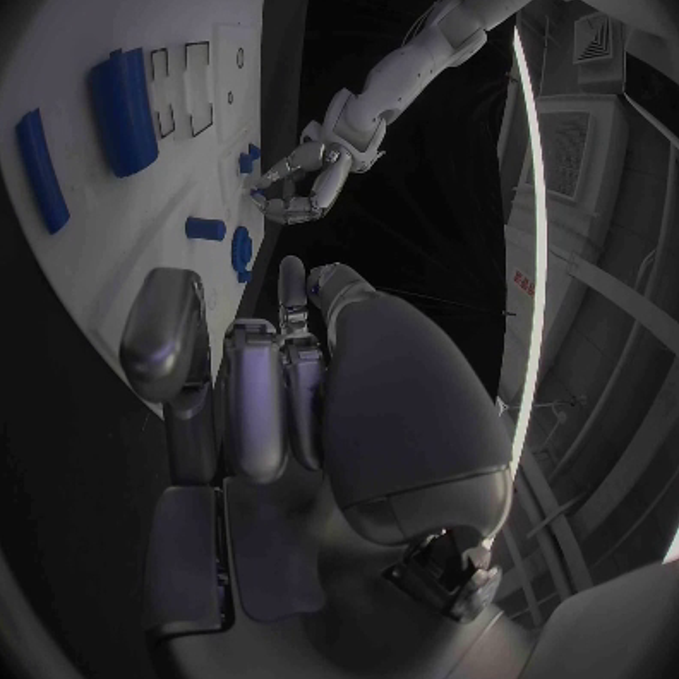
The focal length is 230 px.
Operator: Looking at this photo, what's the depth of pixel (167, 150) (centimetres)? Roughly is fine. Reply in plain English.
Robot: In camera coordinates, pixel (167, 150) has a depth of 13 cm.
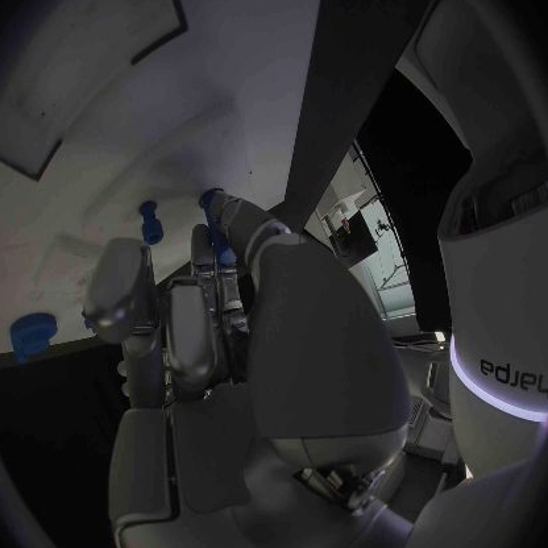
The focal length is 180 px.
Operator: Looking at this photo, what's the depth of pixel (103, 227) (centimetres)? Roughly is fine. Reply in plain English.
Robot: In camera coordinates, pixel (103, 227) has a depth of 8 cm.
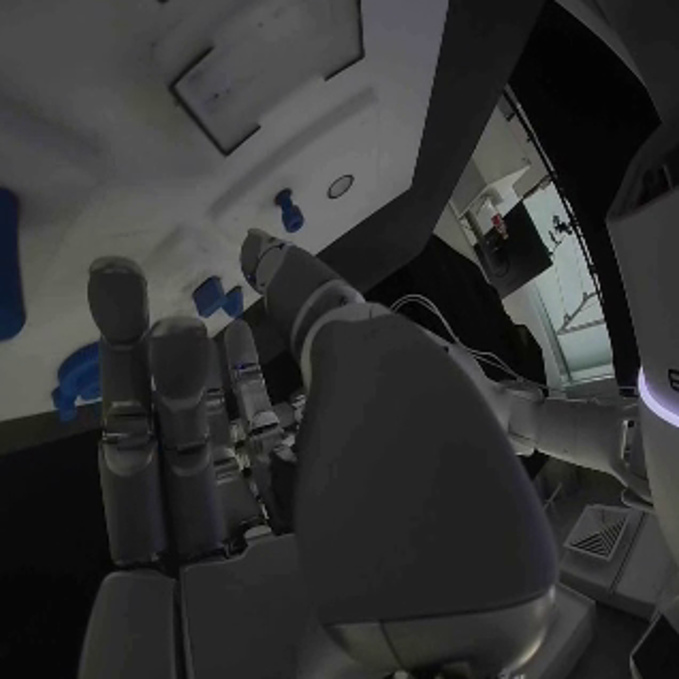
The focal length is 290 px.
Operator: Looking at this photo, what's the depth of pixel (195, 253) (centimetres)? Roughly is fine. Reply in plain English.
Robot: In camera coordinates, pixel (195, 253) has a depth of 17 cm.
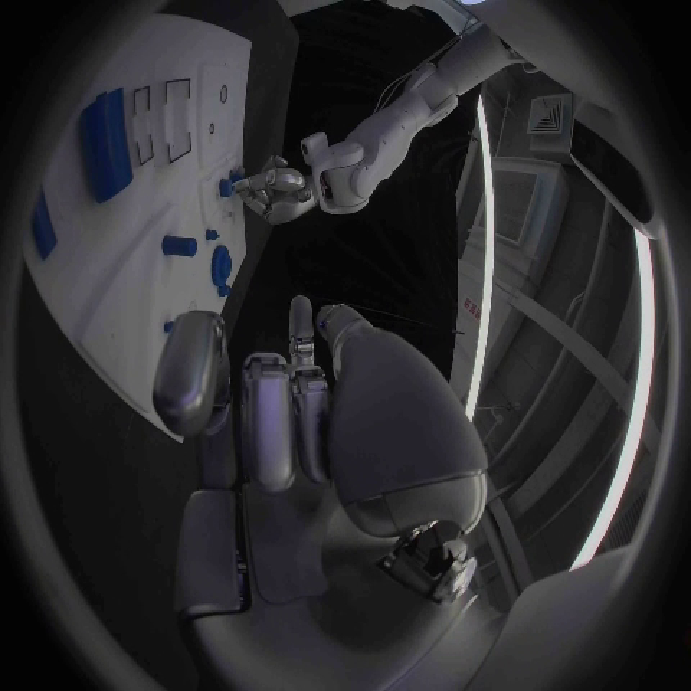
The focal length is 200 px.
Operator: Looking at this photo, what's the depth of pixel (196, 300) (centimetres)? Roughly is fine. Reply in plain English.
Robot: In camera coordinates, pixel (196, 300) has a depth of 24 cm.
